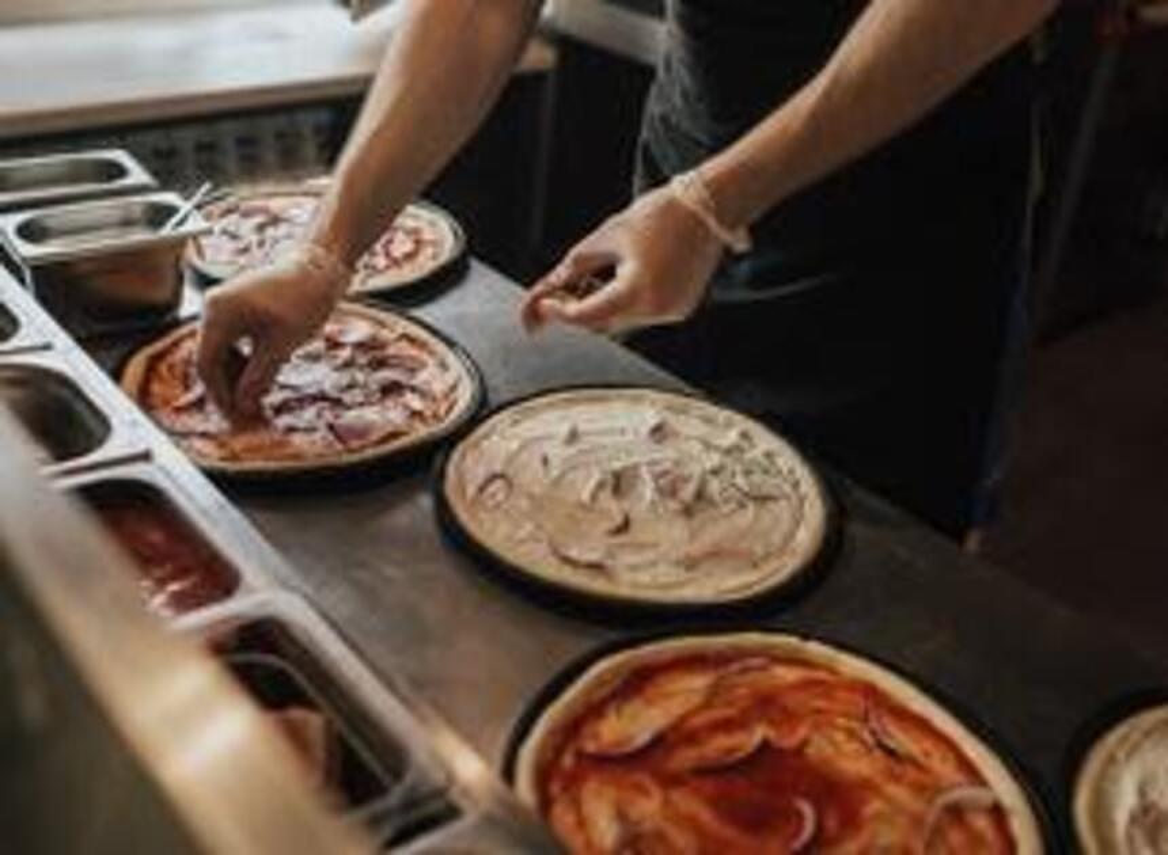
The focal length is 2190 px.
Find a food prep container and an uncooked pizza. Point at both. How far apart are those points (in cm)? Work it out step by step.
Food prep container: pixel (185, 531), depth ≈ 152.5 cm
Uncooked pizza: pixel (636, 497), depth ≈ 181.1 cm
Offset across the image ≈ 32.1 cm
Depth offset = 181.1 − 152.5 = 28.6 cm
Straight-line distance = √(offset across the image² + depth offset²) = √(32.1² + 28.6²) = 43.0 cm
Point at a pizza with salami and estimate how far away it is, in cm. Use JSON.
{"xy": [315, 398], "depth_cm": 193.5}
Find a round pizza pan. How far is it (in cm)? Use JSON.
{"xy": [634, 604], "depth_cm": 166.3}
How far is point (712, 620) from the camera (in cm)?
166.5
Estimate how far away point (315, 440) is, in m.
1.854
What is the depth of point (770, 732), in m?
1.584
